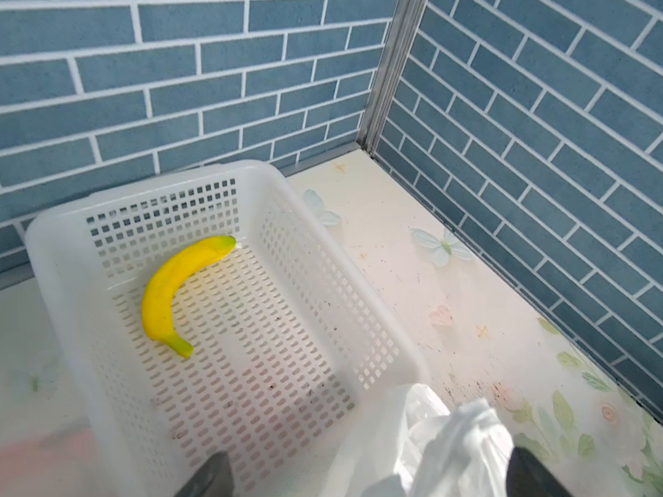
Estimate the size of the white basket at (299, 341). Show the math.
Physical span ~ 32.7 cm
Edges: (174, 173), (287, 470)
Span in the image = sqrt((287 - 174)**2 + (470 - 173)**2) = 318 px
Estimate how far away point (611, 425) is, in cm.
54.1
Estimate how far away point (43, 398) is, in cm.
36.9
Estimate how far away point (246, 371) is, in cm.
43.2
